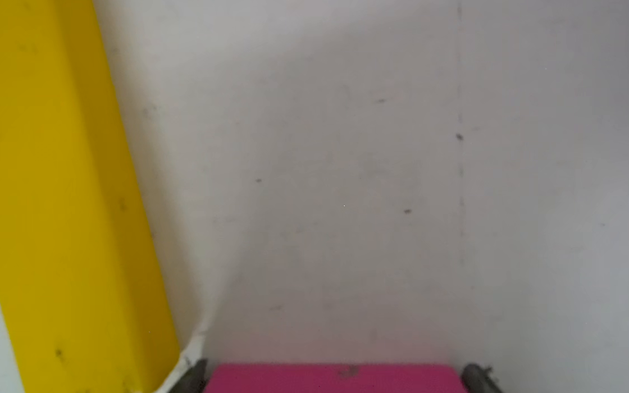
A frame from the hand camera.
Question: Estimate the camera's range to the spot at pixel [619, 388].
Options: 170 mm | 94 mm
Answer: 94 mm

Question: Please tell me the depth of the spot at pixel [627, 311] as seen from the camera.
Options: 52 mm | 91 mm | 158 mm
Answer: 91 mm

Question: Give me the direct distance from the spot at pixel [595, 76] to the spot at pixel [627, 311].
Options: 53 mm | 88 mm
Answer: 53 mm

